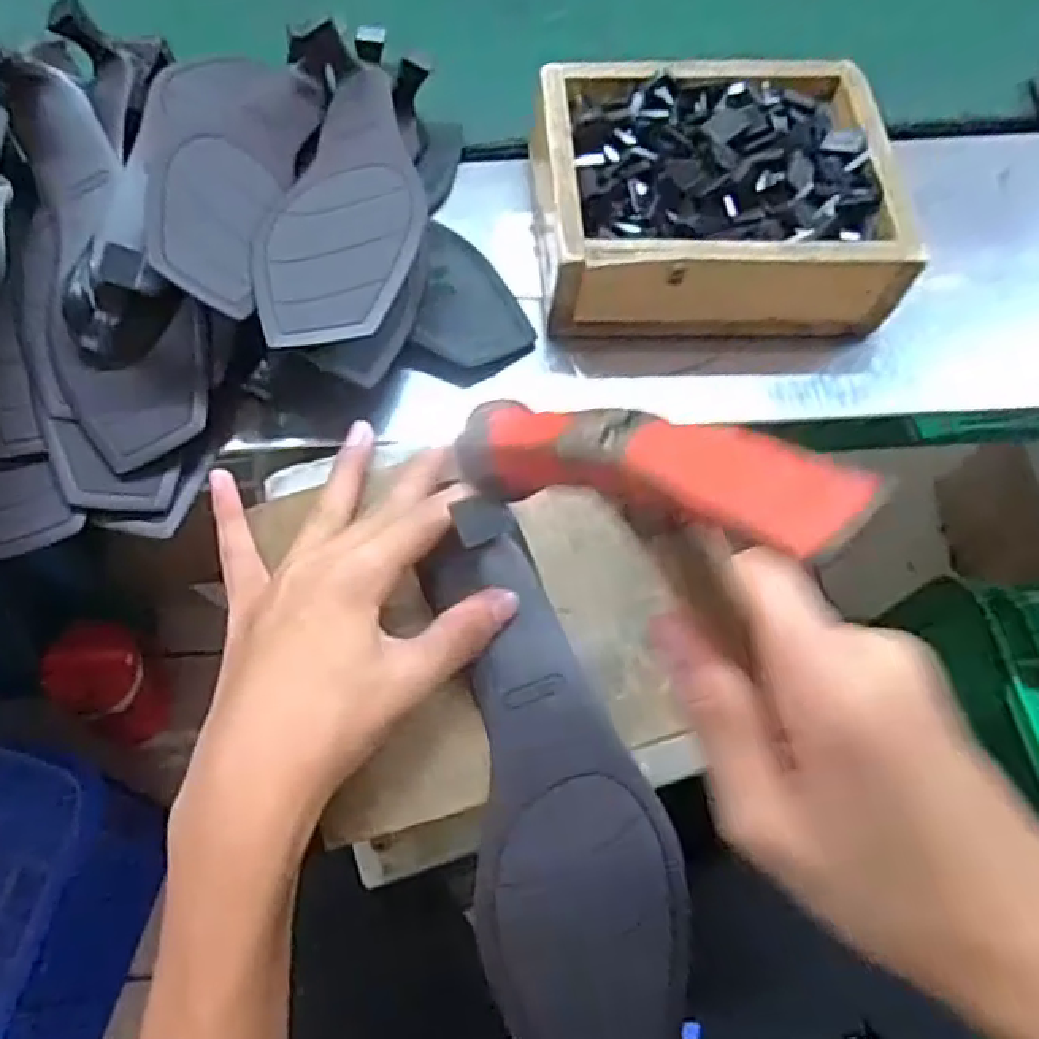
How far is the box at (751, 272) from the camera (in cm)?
50.2
